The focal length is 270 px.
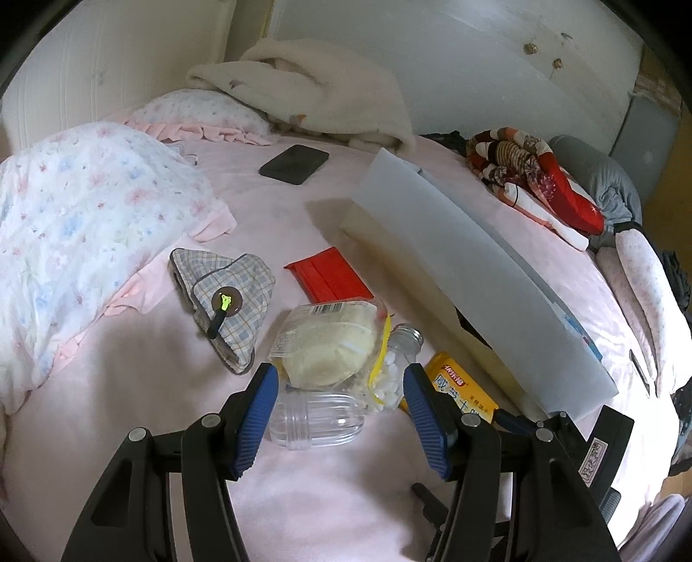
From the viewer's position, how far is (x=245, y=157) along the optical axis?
0.423m

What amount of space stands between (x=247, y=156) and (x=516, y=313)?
1.627ft

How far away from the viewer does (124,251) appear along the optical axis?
0.605ft

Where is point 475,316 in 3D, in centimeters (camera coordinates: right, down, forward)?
(10.8, 1.3, 19.6)

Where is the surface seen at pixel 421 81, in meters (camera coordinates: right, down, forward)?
(0.332, -0.916, 0.789)

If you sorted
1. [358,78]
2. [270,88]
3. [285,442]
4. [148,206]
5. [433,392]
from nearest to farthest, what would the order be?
[433,392], [285,442], [148,206], [270,88], [358,78]

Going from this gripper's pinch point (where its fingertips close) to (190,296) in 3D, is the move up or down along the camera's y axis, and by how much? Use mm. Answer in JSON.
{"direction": "up", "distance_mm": 38}

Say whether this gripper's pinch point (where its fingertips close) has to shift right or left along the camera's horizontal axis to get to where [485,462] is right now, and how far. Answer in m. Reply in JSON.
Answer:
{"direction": "right", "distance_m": 0.038}

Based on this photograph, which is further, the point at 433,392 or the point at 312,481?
the point at 312,481

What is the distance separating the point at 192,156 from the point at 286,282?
1.170ft

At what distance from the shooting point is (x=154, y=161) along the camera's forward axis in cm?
25.1

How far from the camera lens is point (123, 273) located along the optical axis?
18.3cm

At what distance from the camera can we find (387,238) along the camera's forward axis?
0.795 feet

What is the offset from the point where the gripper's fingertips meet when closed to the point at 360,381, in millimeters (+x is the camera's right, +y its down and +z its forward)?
(13, 21, 46)

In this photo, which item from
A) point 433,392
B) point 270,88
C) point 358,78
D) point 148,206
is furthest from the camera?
point 358,78

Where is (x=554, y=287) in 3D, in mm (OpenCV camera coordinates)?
(435, -27, 416)

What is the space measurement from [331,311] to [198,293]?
0.103 metres

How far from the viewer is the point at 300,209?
35.2 centimetres

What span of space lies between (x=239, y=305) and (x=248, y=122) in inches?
19.22

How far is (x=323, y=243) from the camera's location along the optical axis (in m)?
0.314

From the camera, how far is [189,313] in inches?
8.38

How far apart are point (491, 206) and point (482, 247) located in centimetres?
53.4

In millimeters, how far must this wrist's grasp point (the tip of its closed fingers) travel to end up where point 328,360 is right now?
44

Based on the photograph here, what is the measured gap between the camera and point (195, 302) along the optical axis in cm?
18.3

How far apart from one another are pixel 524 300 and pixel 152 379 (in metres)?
0.292

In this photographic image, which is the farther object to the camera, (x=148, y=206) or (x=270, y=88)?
(x=270, y=88)
